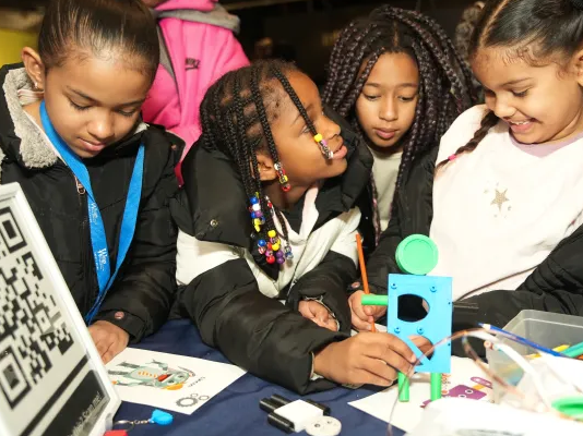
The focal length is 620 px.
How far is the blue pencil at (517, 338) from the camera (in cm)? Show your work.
Opposite edges: (480, 325), (563, 355)
Real size across the line of sight ≈ 12.3 cm
Size in the image = sqrt((563 - 480)^2 + (355 - 325)^2) = 88 px
Depth = focal length * real size / size in the image = 620 * 12.3 / 88 = 86.7 cm
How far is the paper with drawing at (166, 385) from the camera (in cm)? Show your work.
Opposite edges: (105, 366), (226, 387)
Real size across the line of sight ≈ 21.8 cm
Size in the image = sqrt((226 - 105)^2 + (387 - 366)^2) = 123 px
Depth = focal length * real size / size in the image = 620 * 21.8 / 123 = 109.9 cm
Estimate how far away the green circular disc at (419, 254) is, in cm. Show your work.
Opposite edges: (394, 255), (438, 255)
Real size across the line of sight ≈ 6.8 cm
Size in the image = 438 - 394 = 44 px
Depth = focal length * real size / size in the image = 620 * 6.8 / 44 = 95.8 cm
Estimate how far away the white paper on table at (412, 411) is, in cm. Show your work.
Opposite edges: (371, 415), (484, 373)
Real size across the line of sight ≈ 19.6 cm
Size in the image = sqrt((484 - 371)^2 + (415 - 373)^2) = 121 px
Depth = focal length * real size / size in the image = 620 * 19.6 / 121 = 100.4 cm
